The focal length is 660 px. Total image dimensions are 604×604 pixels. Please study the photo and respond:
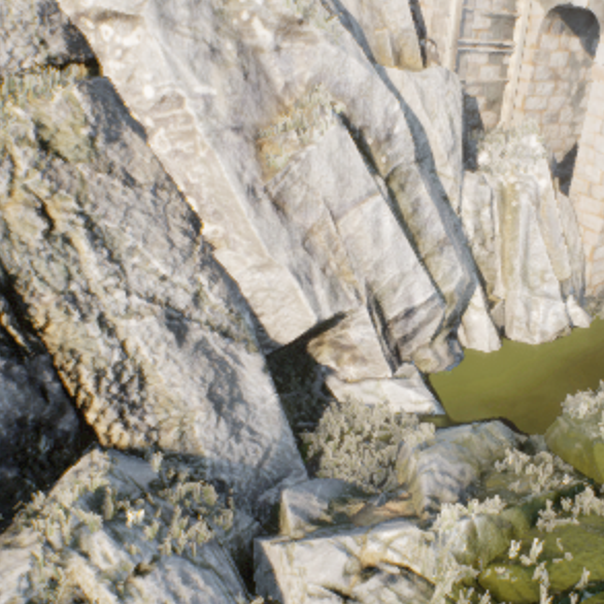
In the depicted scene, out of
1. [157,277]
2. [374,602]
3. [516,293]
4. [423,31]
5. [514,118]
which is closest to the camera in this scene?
[374,602]

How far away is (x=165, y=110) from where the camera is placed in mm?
10889

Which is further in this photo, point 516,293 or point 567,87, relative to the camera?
point 567,87

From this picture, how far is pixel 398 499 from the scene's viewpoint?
9497mm

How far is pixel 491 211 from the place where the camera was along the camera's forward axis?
1481 cm

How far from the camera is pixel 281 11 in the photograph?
11.5 m

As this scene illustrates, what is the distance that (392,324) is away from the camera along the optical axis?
12616 mm

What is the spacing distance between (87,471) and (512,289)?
9.53m

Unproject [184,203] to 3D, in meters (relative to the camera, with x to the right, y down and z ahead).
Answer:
(-1.71, -1.56, 11.14)

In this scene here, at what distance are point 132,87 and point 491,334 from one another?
8.33m

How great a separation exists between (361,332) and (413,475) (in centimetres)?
313

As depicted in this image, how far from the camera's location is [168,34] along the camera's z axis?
35.4 feet

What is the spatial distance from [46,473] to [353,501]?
4.12 meters

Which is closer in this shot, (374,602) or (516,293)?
(374,602)

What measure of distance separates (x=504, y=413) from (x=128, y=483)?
6803 mm

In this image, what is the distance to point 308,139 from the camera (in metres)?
11.3

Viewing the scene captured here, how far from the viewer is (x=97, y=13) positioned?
425 inches

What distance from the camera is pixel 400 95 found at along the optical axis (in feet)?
44.5

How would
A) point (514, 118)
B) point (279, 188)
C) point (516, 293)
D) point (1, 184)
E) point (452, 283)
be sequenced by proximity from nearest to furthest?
point (1, 184) < point (279, 188) < point (452, 283) < point (516, 293) < point (514, 118)

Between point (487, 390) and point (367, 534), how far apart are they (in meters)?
5.40

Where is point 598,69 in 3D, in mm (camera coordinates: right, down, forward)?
(6730, -5291, 13880)

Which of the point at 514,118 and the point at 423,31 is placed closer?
the point at 423,31

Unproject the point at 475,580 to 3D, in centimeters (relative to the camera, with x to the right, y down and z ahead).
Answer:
(218, 347, 790)
